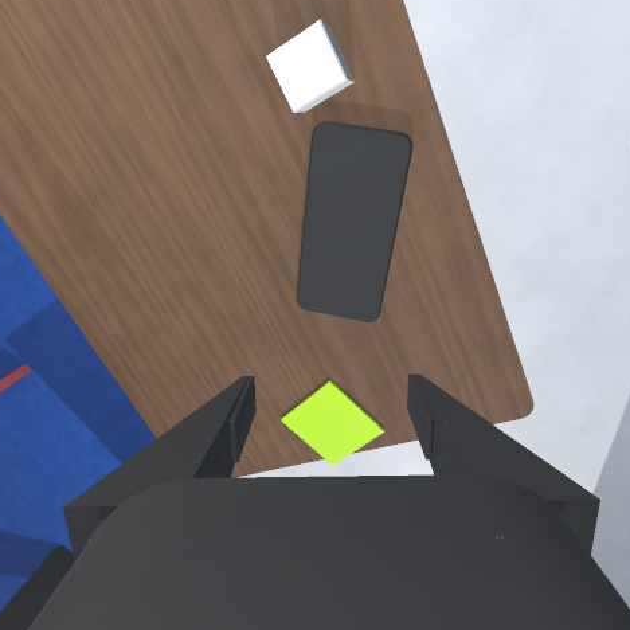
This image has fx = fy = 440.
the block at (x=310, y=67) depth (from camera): 28 centimeters
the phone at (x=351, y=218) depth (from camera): 35 centimeters
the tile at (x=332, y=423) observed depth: 45 centimeters
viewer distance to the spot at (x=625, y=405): 37 centimeters
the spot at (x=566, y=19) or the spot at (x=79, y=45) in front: The spot at (x=566, y=19)
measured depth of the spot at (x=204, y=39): 32 centimeters
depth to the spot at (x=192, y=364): 46 centimeters
